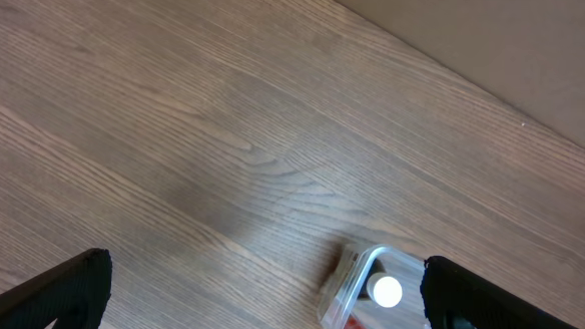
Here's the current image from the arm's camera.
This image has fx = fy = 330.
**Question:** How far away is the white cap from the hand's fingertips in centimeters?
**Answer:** Around 27.7cm

